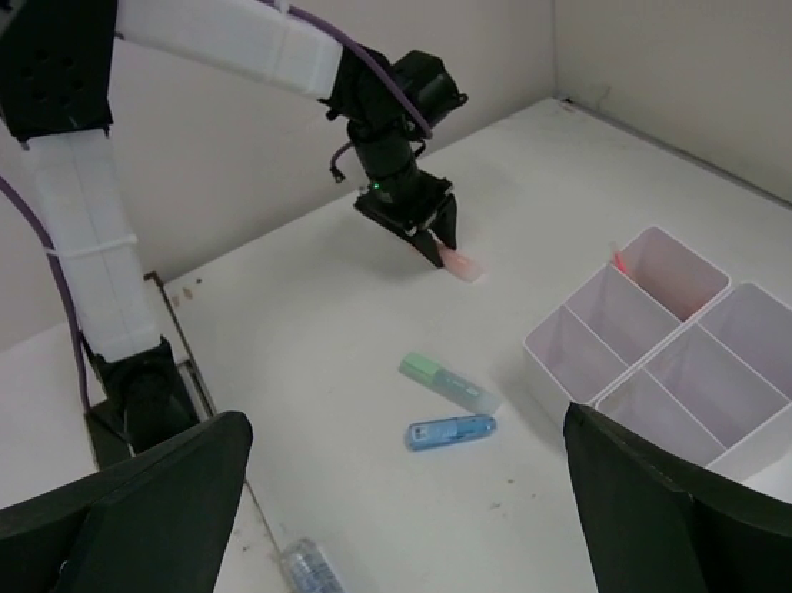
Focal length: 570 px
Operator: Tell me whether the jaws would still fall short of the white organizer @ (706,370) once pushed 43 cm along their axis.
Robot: No
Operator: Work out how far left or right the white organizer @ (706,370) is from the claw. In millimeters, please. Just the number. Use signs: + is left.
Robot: -235
